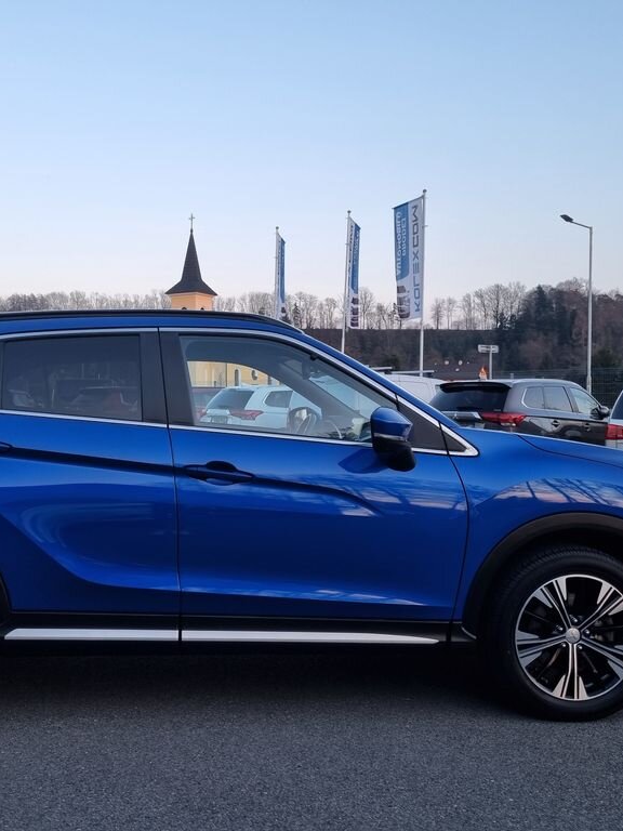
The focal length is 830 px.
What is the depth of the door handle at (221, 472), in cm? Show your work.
Edge pixels: (181, 472), (250, 472)
True span ≈ 26.5 cm
Span in the image = 250 - 181 = 69 px
Depth = focal length * true span / span in the image = 830 * 26.5 / 69 = 318.8 cm
